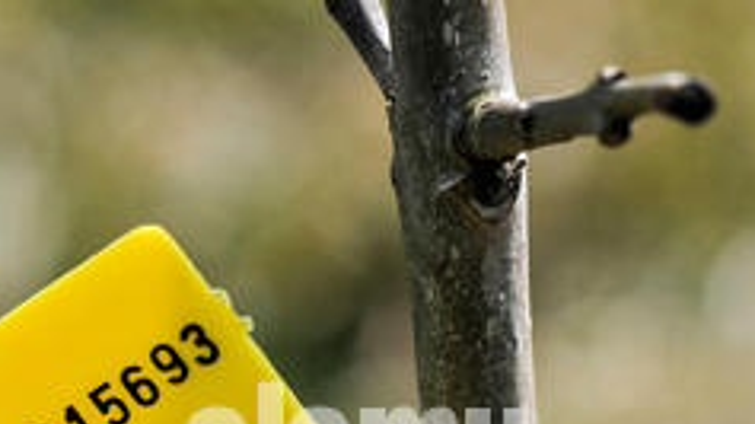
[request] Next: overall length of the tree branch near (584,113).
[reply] About 1.9 centimetres.
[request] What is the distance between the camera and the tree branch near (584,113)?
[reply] About 18.6 centimetres.
